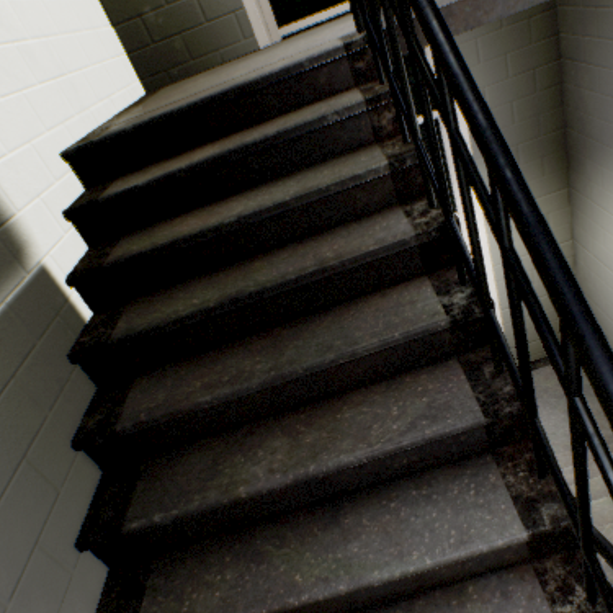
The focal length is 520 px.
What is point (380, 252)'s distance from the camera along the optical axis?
1.87m

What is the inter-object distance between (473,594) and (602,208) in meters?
3.60

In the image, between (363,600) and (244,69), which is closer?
(363,600)

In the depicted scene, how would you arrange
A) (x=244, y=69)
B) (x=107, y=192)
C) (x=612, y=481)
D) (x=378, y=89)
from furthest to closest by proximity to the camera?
(x=244, y=69) → (x=107, y=192) → (x=378, y=89) → (x=612, y=481)

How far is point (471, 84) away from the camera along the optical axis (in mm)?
1046

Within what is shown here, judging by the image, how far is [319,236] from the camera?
7.06 ft

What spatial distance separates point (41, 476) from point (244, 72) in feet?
6.99

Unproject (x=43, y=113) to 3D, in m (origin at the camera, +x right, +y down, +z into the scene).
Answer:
(-1.13, -0.81, 2.63)

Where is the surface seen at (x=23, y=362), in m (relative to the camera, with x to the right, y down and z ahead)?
(-0.90, 0.20, 1.82)

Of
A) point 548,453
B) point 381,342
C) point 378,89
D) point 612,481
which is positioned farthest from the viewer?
point 378,89

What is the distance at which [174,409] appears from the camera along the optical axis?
1797mm

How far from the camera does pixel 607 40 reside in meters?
3.39

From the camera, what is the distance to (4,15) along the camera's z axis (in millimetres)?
2658

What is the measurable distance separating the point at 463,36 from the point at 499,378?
3.34 meters

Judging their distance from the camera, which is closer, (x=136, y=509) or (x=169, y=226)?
(x=136, y=509)

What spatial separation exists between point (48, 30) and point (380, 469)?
9.14 feet

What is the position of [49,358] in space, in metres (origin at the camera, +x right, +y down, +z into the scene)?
(-0.88, 0.20, 1.95)

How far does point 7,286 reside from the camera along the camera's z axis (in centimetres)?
190

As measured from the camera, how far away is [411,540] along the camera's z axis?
139 cm

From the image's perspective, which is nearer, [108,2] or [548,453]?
[548,453]

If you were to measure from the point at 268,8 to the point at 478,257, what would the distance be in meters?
3.42

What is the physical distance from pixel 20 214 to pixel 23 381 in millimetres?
693

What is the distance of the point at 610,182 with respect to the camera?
3.78 meters
